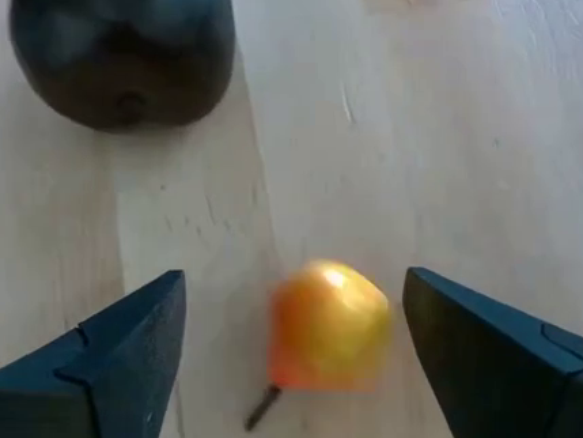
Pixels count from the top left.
The camera is separated from pixel (x=129, y=419) by 7.0 cm.
The real-world distance between pixel (x=235, y=250) and the tiny orange fruit @ (x=330, y=324) is approximately 3.7 cm.
The vector from pixel (x=161, y=51) to pixel (x=382, y=351) has a length of 9.5 cm.
In this image, the depth of the tiny orange fruit @ (x=330, y=324) is roughly 10.9 cm.
